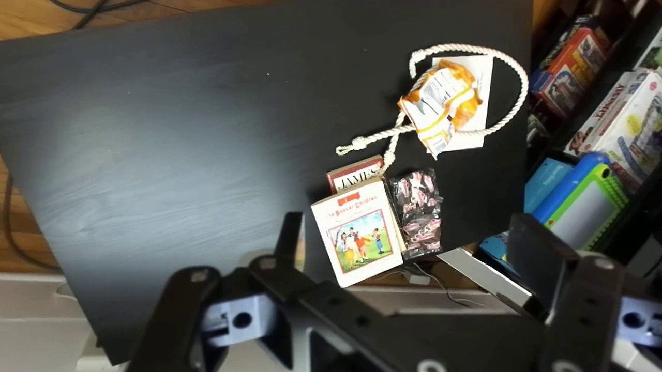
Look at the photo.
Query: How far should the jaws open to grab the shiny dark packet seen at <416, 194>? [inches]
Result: approximately 3.7 in
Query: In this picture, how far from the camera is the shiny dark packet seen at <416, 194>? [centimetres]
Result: approximately 73.8 cm
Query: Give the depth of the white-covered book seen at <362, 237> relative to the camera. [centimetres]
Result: approximately 71.2 cm
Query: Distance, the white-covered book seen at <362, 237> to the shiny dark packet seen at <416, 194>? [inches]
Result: approximately 5.4 in
